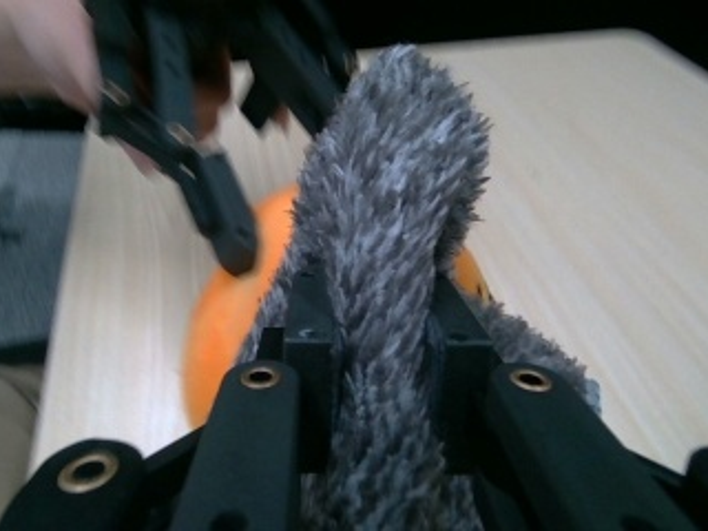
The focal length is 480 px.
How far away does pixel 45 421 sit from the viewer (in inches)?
8.84

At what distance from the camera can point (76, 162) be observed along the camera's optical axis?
140.3 centimetres

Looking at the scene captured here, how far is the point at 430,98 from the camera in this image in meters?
0.090

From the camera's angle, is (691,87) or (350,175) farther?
(691,87)

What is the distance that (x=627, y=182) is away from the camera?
38.4 centimetres

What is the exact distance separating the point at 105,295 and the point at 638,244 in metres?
0.347

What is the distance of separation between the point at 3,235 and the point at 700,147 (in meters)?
1.428

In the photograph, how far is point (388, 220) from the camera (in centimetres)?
8.1

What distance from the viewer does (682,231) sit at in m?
0.350

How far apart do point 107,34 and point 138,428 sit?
176 mm

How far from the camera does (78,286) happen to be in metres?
0.281

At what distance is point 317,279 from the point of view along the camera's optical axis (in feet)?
0.289

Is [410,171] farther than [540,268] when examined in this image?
No

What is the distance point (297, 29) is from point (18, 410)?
11.77 inches

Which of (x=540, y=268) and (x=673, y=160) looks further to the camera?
(x=673, y=160)

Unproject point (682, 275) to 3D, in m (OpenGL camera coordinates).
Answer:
(0.209, -0.006, -0.322)

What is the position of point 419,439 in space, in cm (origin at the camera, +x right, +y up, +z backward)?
(0.9, -2.6, -7.2)

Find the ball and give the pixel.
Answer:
(220,321)
